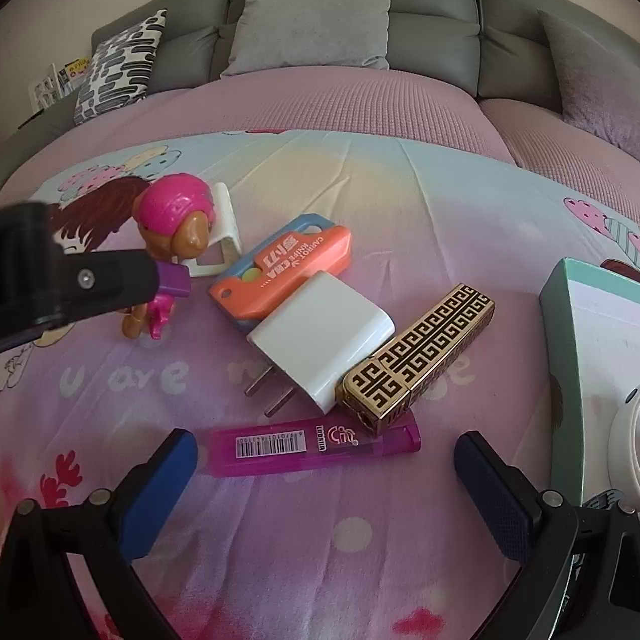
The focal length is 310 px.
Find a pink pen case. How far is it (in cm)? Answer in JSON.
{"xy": [313, 447], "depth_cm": 10.6}
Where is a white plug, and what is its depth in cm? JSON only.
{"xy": [325, 341], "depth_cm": 11.0}
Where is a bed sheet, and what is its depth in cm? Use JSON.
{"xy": [368, 197], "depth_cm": 18.5}
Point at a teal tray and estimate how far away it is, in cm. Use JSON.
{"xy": [564, 338], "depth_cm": 10.2}
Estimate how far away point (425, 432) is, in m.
0.111
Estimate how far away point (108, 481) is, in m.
0.103
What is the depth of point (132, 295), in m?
0.083
